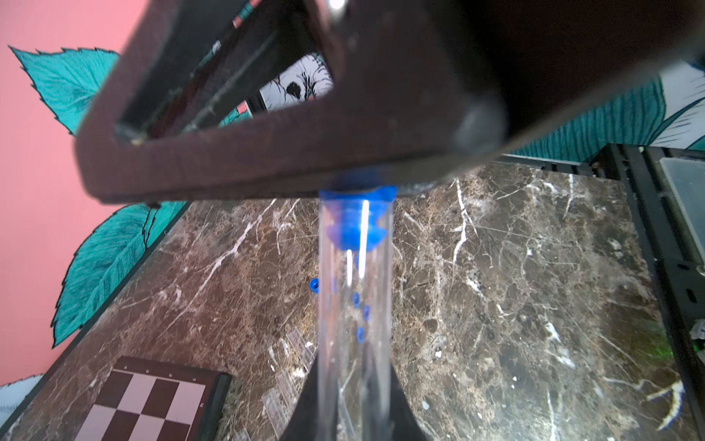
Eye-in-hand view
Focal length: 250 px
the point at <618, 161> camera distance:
41.0 cm.
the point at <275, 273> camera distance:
37.8 cm.
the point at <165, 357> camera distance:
33.0 cm.
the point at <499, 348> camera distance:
28.7 cm.
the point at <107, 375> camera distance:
32.5 cm.
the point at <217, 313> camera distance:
35.5 cm.
